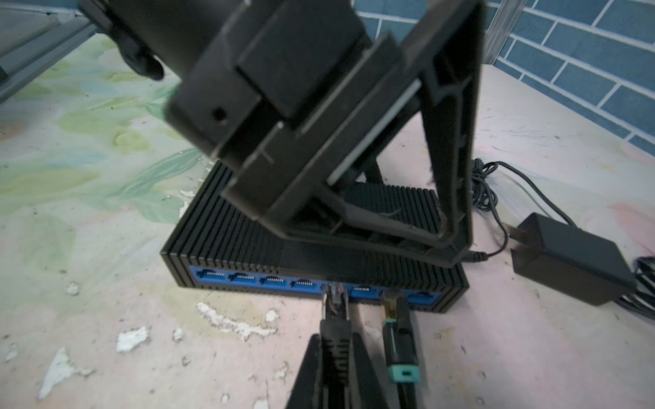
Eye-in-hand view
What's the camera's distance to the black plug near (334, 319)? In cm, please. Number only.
10.1
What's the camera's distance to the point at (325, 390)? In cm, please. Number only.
8.7
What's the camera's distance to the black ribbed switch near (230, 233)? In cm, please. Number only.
11.1
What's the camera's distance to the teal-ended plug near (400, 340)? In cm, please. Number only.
10.2
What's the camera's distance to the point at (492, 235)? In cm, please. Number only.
17.3
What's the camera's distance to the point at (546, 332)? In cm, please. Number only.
12.9
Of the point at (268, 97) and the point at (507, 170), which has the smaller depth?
point at (268, 97)
